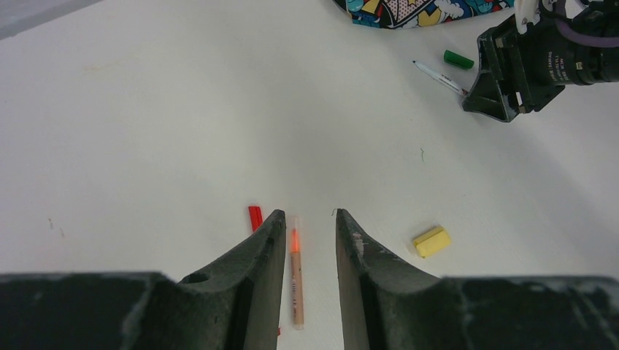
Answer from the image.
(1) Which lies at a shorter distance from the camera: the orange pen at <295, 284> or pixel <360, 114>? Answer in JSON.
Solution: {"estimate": "orange pen at <295, 284>"}
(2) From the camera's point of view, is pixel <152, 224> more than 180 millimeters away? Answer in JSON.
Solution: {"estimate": true}
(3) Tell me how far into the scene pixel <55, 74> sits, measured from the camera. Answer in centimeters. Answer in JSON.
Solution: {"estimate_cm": 38.0}
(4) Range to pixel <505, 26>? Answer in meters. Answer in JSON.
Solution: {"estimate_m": 0.300}
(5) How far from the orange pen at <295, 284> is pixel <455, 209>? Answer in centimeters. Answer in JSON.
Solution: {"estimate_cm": 21.2}
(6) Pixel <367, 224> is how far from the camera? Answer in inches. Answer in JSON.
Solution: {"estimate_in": 14.6}
